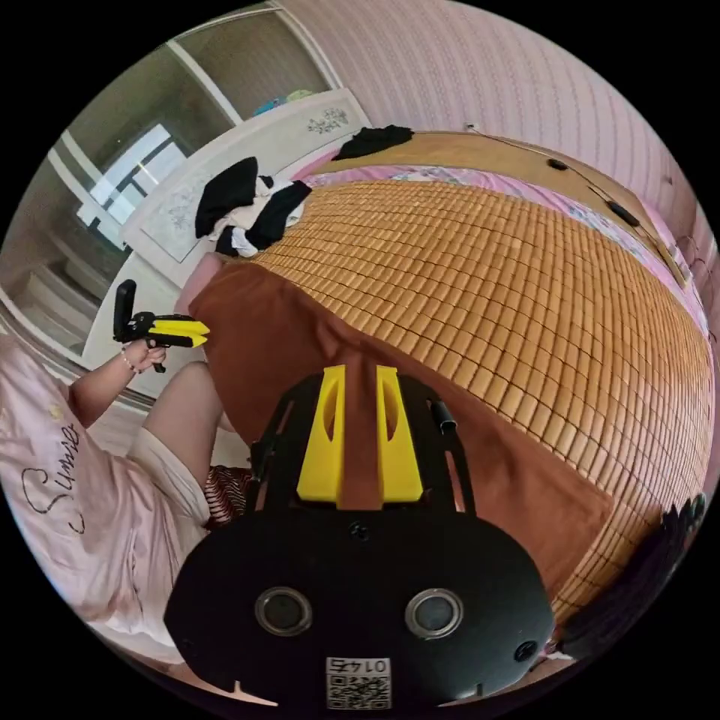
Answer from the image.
Q: Say the depth of the spot at pixel (507,271). No need to be exact.
A: 290 mm
Q: Say the depth of the spot at pixel (188,460). No need to be exact.
A: 334 mm
Q: Say the depth of the spot at pixel (385,242). No need to be exact.
A: 413 mm
Q: Say the depth of the spot at pixel (465,244). No need to be exact.
A: 342 mm
